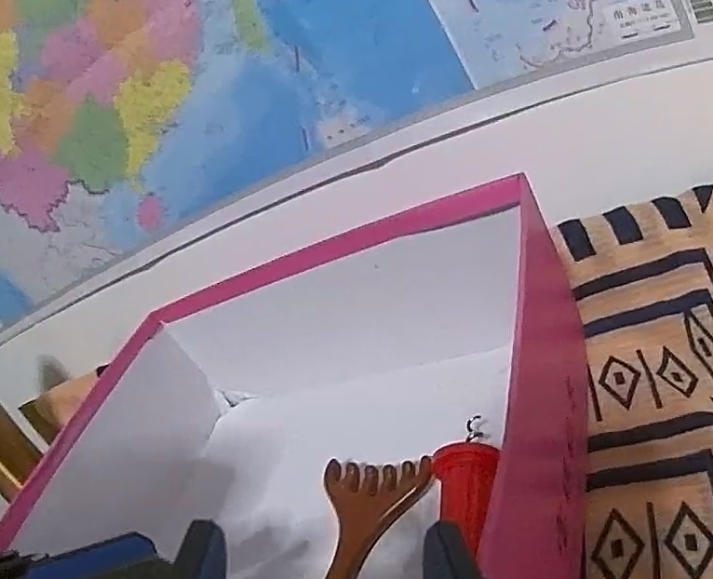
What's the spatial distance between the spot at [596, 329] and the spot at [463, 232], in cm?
9.7 centimeters.
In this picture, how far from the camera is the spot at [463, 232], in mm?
304 millimeters.
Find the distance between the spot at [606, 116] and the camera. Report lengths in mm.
297 millimeters.
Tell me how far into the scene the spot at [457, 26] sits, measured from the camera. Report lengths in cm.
29.9 centimeters.
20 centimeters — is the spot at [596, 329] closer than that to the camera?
Nope.
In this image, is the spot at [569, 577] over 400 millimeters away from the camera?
Nope.
